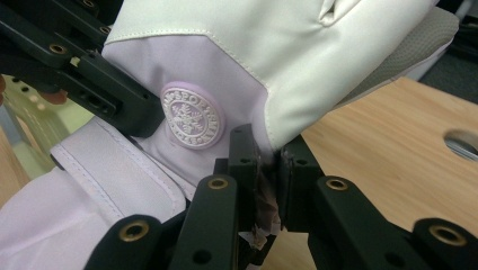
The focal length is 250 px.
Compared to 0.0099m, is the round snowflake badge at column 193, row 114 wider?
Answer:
yes
